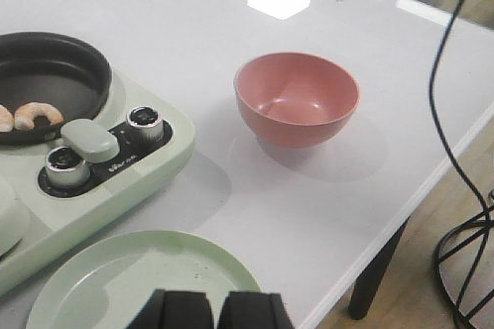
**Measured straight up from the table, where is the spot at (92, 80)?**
About 0.057 metres.

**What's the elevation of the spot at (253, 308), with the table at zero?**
About 0.269 metres.

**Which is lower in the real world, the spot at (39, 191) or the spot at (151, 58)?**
The spot at (151, 58).

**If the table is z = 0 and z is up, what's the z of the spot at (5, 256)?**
About 0.061 metres.

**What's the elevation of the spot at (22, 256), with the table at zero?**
About 0.057 metres.

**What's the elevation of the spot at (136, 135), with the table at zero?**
About 0.070 metres.

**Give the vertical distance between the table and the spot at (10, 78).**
About 0.053 metres.

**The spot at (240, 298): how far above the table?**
About 0.267 metres.

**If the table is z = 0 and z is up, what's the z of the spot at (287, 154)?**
About 0.000 metres.

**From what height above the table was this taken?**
About 0.362 metres.

